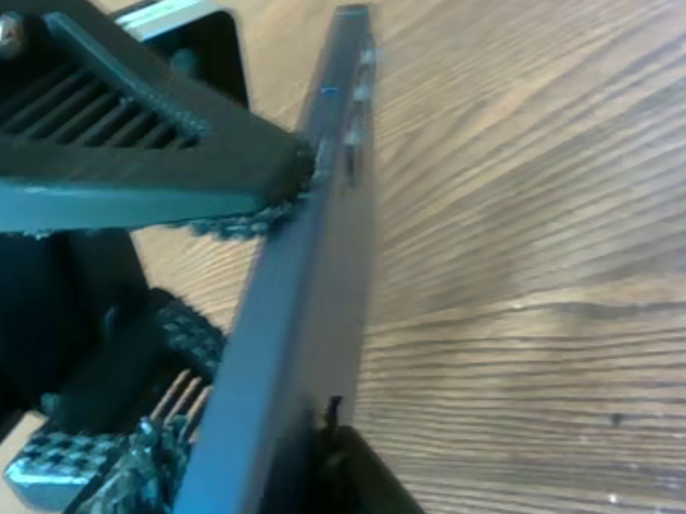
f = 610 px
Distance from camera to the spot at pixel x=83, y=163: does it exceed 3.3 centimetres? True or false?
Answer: true
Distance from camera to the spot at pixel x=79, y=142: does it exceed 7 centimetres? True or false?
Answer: true
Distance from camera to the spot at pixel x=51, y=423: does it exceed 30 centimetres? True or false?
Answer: false
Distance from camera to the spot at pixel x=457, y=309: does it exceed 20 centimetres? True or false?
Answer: true
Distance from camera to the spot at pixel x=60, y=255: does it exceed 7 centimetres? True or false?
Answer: true
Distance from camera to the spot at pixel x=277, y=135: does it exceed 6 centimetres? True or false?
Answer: true
